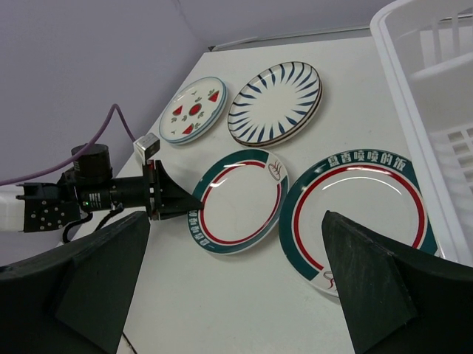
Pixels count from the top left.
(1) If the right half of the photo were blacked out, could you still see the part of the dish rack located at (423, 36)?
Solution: no
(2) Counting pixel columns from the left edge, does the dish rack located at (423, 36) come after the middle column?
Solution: yes
